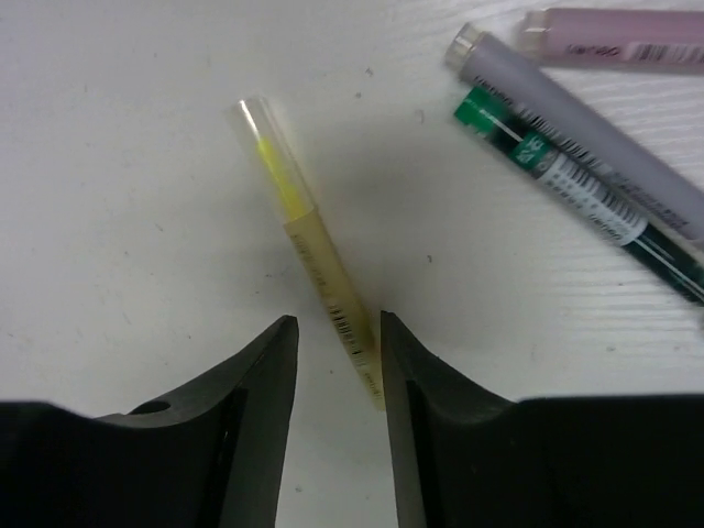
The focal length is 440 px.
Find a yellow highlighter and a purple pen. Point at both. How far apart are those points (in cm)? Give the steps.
Yellow highlighter: pixel (250, 118), depth: about 13.6 cm
Purple pen: pixel (561, 35), depth: about 10.1 cm
Gap in the image plane: about 8.2 cm
Depth gap = 13.6 - 10.1 = 3.5 cm
Distance = sqrt(gap in the image plane^2 + depth gap^2) = sqrt(8.2^2 + 3.5^2) = 8.9 cm
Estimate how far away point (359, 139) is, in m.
0.131
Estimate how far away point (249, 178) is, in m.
0.144
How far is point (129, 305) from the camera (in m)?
0.180
